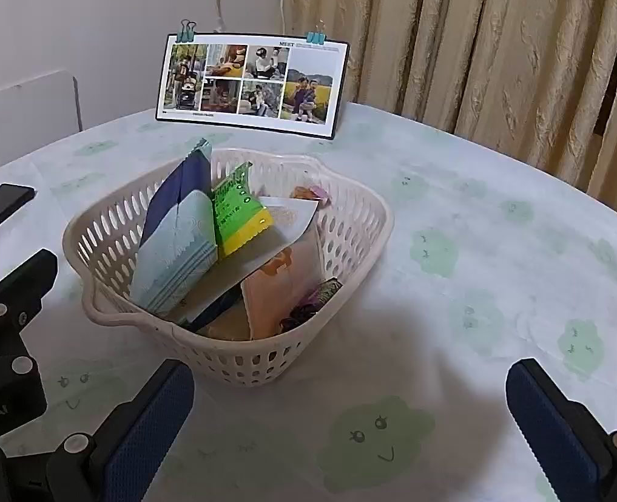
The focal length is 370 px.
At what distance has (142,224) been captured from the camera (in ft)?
0.793

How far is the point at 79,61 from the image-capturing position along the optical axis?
758 millimetres

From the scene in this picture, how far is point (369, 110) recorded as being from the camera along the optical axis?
562 mm

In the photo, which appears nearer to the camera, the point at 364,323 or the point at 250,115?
the point at 364,323

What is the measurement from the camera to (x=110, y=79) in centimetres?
85.6

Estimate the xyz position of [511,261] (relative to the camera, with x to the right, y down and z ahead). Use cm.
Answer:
(18.9, 0.9, 31.3)

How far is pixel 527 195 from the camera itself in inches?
16.62

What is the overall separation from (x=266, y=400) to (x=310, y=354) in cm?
4.2

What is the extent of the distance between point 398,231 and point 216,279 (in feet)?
0.679

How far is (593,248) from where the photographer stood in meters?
0.348

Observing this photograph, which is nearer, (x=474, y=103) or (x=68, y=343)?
(x=68, y=343)

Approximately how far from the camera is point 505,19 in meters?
0.666

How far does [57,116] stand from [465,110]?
3.477 ft

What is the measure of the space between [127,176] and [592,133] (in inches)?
37.35

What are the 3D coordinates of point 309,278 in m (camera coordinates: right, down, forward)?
(0.000, 0.016, 0.220)

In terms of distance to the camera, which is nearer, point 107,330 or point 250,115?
point 107,330

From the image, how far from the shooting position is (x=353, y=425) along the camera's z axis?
183mm

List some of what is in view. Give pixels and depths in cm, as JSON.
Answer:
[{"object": "pale pink plastic basket", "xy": [243, 365], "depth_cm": 15.1}, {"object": "beige curtain", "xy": [563, 23], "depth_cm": 56.1}, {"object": "clipped photo card", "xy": [251, 84], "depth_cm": 50.9}, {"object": "orange packet", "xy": [279, 294], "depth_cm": 17.8}]
